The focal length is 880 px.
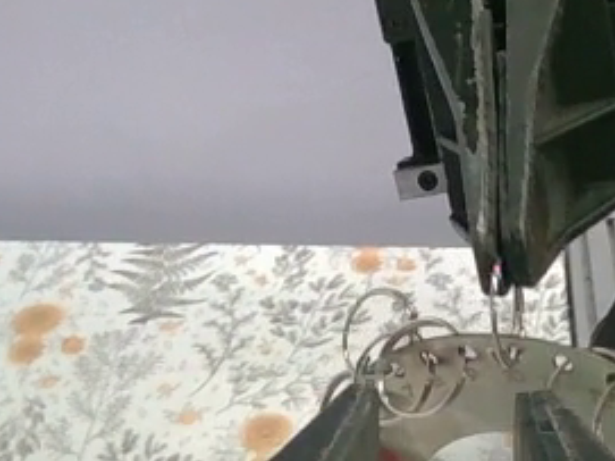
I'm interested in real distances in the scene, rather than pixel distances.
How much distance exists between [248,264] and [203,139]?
0.132 metres

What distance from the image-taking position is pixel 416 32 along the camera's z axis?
0.794ft

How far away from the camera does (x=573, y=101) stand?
0.223 metres

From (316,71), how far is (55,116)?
0.265m

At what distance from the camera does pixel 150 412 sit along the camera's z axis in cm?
72.8

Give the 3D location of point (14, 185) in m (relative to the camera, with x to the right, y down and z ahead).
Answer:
(-0.296, -0.044, 0.975)

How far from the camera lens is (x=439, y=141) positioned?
0.241m

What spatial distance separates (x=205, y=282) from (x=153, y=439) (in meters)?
0.194

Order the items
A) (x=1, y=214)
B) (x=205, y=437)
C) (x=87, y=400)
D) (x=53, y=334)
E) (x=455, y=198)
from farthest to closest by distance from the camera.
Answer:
(x=1, y=214), (x=53, y=334), (x=87, y=400), (x=205, y=437), (x=455, y=198)

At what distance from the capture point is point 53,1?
2.780 feet

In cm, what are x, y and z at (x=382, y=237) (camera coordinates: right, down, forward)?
(7.9, 0.7, 91.9)

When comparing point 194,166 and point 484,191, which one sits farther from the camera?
point 194,166

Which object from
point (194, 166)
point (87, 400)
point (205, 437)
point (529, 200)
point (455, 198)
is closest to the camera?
point (529, 200)

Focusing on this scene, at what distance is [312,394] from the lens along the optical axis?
2.378 ft

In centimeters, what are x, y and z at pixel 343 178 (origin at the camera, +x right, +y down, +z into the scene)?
(3.8, -5.1, 89.7)

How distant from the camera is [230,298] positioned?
32.83 inches

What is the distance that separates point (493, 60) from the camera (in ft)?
0.643

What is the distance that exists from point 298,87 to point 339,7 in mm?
89

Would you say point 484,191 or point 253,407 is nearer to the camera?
point 484,191

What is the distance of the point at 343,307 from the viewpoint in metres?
0.806

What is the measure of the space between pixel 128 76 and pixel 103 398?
30.8 centimetres

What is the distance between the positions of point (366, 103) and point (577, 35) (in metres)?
0.629

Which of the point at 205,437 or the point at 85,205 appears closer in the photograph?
the point at 205,437
